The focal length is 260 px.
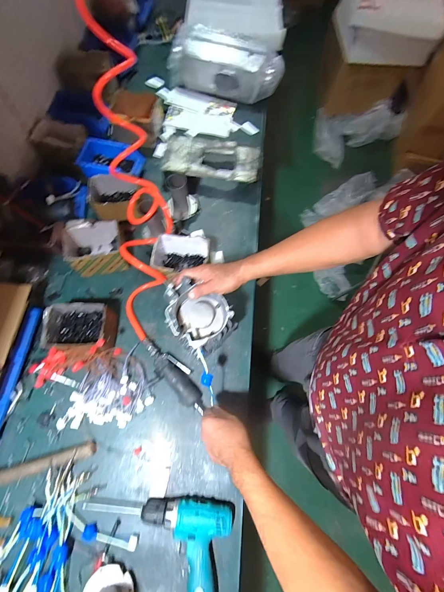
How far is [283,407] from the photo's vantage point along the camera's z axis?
106.4cm

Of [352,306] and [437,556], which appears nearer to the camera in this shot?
[437,556]

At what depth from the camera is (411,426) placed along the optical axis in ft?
0.678

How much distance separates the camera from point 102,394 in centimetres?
63.0

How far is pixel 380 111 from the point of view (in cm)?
195.5

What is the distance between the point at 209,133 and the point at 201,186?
299 millimetres

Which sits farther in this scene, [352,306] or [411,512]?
[352,306]

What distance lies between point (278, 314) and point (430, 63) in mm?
2058

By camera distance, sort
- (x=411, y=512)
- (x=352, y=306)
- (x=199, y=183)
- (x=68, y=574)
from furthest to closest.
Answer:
(x=199, y=183)
(x=68, y=574)
(x=352, y=306)
(x=411, y=512)

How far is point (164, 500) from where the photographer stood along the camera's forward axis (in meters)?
0.563

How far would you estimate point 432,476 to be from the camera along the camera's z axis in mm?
179

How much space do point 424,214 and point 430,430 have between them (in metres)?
0.225

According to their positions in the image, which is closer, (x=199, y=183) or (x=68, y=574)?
(x=68, y=574)

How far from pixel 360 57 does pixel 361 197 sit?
33.72 inches

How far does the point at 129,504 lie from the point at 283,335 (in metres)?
1.080

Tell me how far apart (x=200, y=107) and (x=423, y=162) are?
1.488 metres

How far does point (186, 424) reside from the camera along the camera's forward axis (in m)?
0.642

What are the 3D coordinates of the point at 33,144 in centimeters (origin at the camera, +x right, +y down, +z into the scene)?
(-57.5, -46.3, 79.5)

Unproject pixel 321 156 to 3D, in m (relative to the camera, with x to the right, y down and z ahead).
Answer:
(0.781, -1.101, 2.053)

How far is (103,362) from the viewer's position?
0.637 meters

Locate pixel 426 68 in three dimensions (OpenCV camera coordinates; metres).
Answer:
(1.423, -1.584, 1.811)

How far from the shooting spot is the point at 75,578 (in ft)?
1.712

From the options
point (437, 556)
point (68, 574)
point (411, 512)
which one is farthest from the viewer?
point (68, 574)
